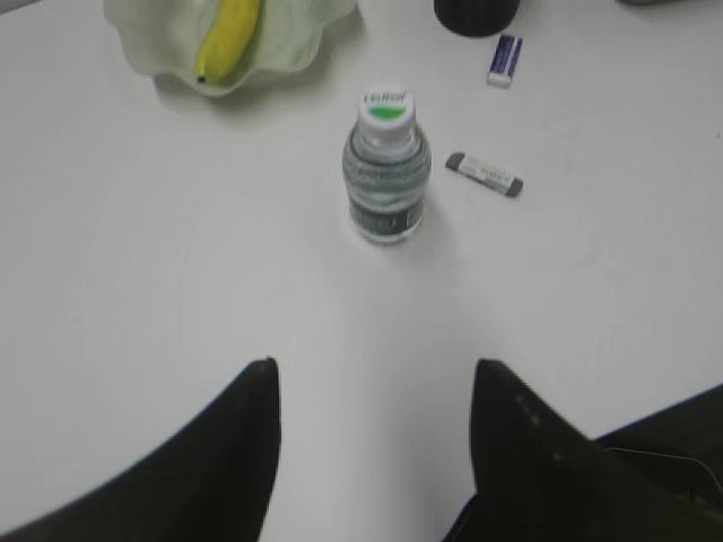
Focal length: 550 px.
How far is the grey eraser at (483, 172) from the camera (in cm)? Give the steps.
True size ~ 6.3 cm
Opposite edges: (449, 156), (520, 190)
Size in pixels = sqrt((520 - 449)**2 + (190 - 156)**2) = 79 px
Distance from the camera = focal length * true size / size in pixels = 550 * 6.3 / 79 = 43.9 cm
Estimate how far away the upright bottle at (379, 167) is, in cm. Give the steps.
True size ~ 5.6 cm
Opposite edges: (342, 172), (432, 162)
Size in pixels = sqrt((432 - 342)**2 + (172 - 162)**2) = 91 px
Distance from the camera = focal length * true size / size in pixels = 550 * 5.6 / 91 = 33.8 cm
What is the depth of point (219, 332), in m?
0.435
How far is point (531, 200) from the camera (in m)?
0.455
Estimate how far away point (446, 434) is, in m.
0.406
